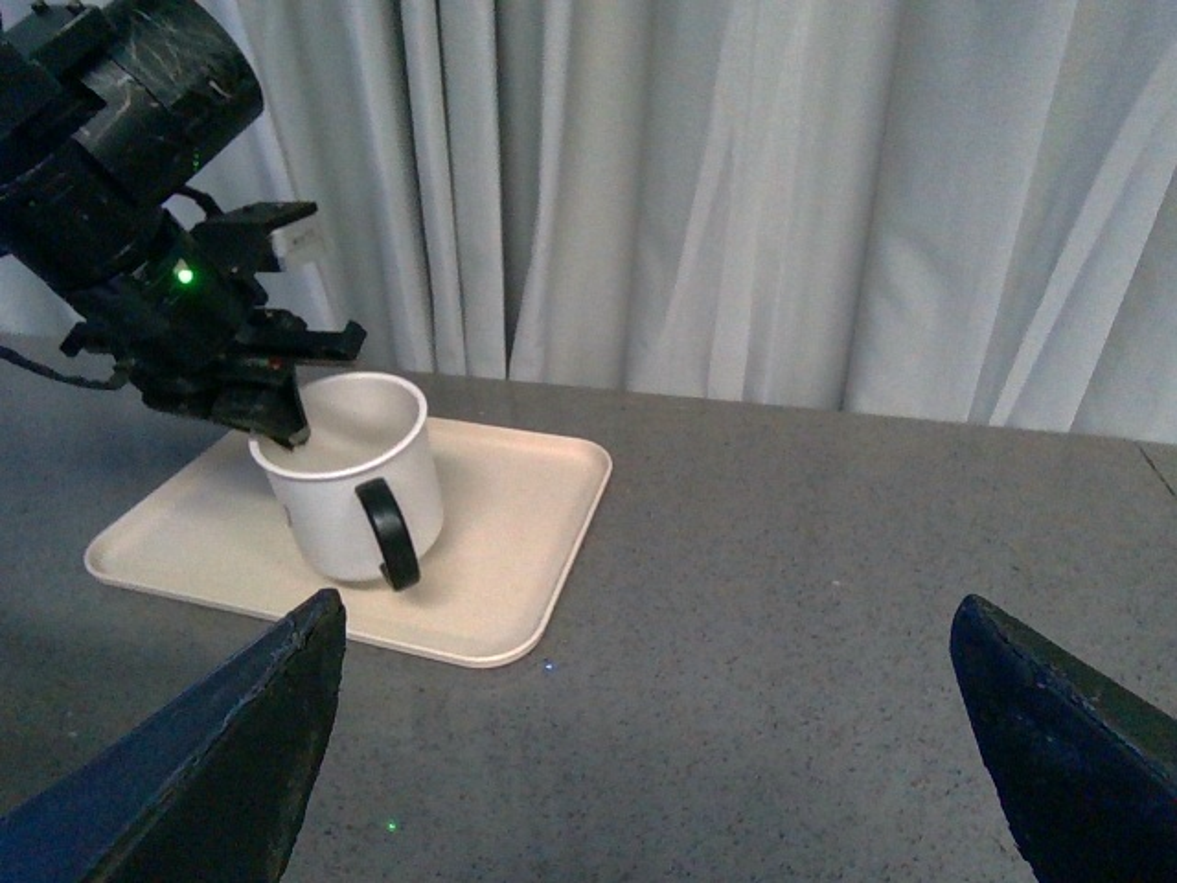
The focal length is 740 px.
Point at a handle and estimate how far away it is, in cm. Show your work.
Pixel: (390, 534)
Opposite edges: (371, 480), (407, 588)
Span in pixels = sqrt((407 - 371)^2 + (588 - 480)^2) = 114 px
Physical span: about 6.3 cm
Depth = focal length * physical span / span in pixels = 740 * 6.3 / 114 = 40.9 cm
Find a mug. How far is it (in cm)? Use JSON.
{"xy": [352, 479], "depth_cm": 38.4}
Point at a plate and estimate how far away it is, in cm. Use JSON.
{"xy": [497, 552], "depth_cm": 48.4}
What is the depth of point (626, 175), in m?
0.578
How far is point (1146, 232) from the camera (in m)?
0.485
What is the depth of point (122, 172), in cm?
28.7
